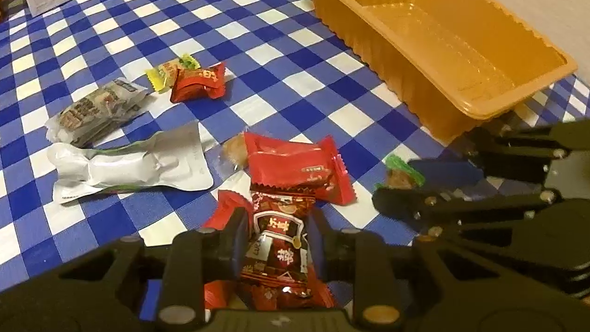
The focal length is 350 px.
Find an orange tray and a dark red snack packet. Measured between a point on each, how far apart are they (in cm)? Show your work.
Orange tray: at (456, 55), depth: about 35.5 cm
Dark red snack packet: at (191, 83), depth: about 27.1 cm
Difference across the image: about 27.6 cm
Depth difference = 35.5 - 27.1 = 8.4 cm
Total distance = sqrt(difference across the image^2 + depth difference^2) = sqrt(27.6^2 + 8.4^2) = 28.8 cm
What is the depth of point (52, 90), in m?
0.283
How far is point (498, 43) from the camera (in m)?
0.335
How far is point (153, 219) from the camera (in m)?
0.205
